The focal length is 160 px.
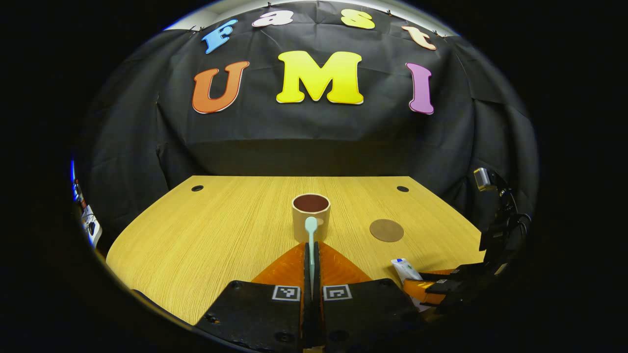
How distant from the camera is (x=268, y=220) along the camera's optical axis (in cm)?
35.4

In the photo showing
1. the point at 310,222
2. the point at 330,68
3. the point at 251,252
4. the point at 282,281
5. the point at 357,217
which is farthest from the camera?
the point at 330,68

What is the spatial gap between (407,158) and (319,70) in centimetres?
54.2

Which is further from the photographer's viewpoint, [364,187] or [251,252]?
[364,187]

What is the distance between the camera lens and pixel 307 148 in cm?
56.3

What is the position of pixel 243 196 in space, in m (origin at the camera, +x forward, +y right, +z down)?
(0.451, -0.215, 0.059)

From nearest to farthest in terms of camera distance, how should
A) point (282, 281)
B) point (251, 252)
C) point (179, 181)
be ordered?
point (282, 281) → point (251, 252) → point (179, 181)

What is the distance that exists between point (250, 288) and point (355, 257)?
0.24 metres

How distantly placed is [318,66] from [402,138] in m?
0.47

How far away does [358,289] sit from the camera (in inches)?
2.47

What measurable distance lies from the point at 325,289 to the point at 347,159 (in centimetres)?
56.1

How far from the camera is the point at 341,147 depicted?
1.857ft

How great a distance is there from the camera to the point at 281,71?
459 millimetres

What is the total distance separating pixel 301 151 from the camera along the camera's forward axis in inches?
22.40

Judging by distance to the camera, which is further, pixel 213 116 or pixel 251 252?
pixel 213 116

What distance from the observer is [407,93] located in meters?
0.47

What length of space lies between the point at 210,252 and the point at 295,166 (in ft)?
1.47

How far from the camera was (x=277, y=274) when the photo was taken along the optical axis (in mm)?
86

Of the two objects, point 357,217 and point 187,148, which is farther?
point 187,148

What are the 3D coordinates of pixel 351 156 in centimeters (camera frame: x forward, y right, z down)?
(58.5, 15.1, -10.2)

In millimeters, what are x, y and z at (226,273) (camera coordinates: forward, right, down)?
(195, -149, 185)

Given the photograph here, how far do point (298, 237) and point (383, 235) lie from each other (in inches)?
7.32

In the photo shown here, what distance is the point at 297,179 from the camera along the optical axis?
1.908 ft
